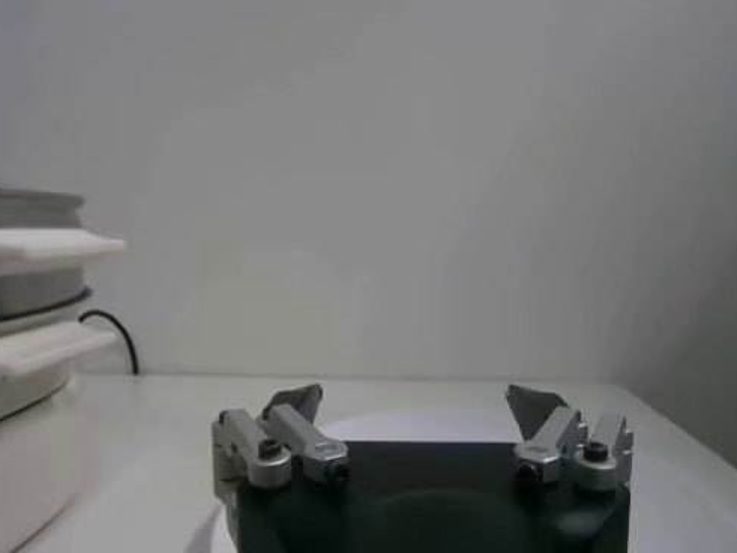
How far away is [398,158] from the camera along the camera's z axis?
622 mm

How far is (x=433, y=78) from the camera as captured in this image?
60.8cm

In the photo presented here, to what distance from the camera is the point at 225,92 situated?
2.041ft

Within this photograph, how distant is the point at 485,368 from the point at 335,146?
0.353 metres

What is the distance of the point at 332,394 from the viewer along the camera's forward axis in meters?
0.604

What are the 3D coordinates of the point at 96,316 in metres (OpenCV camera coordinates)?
(-0.357, 0.052, 0.662)

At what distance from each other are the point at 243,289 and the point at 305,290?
8.0 centimetres

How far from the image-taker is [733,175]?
613 mm

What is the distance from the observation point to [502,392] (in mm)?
612

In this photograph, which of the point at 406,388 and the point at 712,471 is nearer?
the point at 712,471

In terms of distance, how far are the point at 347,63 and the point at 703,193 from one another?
0.488m

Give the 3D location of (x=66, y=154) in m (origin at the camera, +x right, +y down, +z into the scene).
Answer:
(-0.383, -0.156, 0.641)

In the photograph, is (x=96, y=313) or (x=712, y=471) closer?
(x=712, y=471)

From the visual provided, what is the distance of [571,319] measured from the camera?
646 millimetres

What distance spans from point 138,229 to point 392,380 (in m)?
0.384

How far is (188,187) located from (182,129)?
0.071 meters

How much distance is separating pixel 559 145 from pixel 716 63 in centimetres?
22.0

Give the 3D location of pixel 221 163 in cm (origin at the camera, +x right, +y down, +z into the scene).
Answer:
(-18.6, -14.3, 63.2)

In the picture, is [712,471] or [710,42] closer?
[712,471]

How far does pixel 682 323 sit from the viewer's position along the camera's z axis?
0.642m

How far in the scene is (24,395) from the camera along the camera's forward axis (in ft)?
1.034
